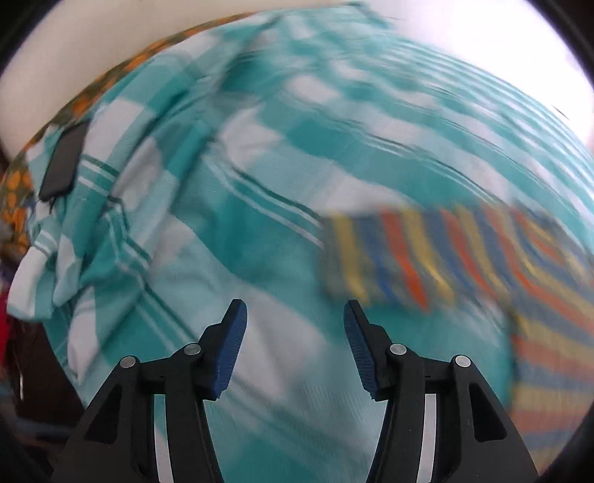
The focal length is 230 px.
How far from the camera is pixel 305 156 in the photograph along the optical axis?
264 millimetres

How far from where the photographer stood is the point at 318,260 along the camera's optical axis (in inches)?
8.15

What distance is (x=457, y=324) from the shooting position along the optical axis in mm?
159

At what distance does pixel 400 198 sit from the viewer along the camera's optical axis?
0.759 feet

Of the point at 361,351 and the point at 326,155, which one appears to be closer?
the point at 361,351

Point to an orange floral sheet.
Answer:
(92, 93)

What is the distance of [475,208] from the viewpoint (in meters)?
0.216

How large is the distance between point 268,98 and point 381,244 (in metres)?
0.240

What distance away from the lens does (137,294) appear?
0.592ft

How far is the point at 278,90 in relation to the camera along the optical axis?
10.81 inches

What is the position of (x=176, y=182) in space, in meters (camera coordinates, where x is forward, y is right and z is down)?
(0.206, -0.120, -0.065)

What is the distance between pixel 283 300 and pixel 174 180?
160mm

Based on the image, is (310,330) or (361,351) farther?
(310,330)

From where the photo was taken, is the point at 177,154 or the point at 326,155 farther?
the point at 326,155

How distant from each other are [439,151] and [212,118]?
12.35 inches

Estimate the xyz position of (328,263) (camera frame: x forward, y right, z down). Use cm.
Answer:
(20.4, 3.1, 1.6)

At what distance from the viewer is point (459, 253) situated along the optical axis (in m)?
0.191

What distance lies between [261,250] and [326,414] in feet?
0.514
